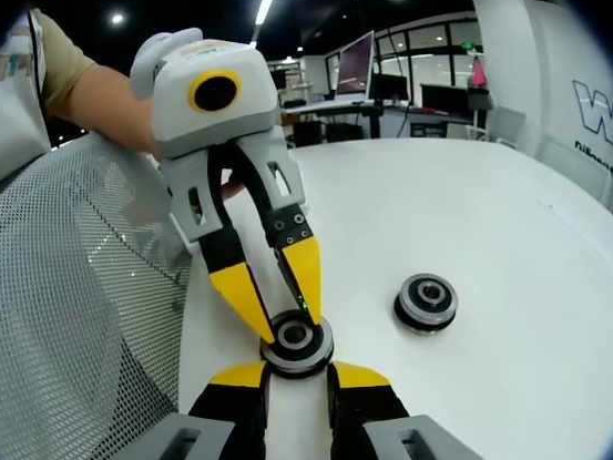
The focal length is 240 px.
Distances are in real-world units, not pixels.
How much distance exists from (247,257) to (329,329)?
118mm

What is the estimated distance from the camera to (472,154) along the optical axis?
0.506 meters

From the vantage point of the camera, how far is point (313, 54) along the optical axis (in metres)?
3.554

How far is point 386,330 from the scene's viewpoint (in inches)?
5.32

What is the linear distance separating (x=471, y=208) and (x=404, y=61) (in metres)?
3.751

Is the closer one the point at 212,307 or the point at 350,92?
the point at 212,307

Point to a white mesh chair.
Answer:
[64, 299]

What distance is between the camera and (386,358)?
0.118 m

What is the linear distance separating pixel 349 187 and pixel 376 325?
22.3cm

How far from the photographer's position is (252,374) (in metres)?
0.085

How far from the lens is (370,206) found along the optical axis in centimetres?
27.5

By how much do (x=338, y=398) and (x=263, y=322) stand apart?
0.184 ft

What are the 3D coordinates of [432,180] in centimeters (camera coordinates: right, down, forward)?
(20.7, -8.5, 34.1)

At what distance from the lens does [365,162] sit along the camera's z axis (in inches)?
16.77

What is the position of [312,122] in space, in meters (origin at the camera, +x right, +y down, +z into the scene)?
(0.079, -1.385, 2.796)

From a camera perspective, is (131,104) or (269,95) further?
(131,104)

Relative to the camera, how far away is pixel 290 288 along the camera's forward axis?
129 mm

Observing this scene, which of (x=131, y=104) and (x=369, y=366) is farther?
(x=131, y=104)
